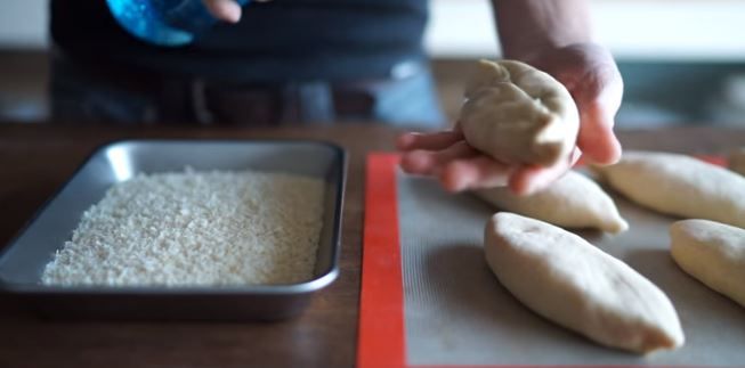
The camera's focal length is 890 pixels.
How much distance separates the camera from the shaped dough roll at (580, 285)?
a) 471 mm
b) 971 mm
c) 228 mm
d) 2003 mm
a
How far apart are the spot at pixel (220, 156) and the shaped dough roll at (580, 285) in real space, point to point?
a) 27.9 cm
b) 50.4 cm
a
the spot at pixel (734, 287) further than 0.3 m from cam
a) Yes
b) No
a
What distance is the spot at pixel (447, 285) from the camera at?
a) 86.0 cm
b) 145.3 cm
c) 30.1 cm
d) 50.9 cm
d
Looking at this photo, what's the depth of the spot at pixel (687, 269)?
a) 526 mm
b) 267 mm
a
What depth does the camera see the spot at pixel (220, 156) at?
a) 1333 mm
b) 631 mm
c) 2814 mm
b
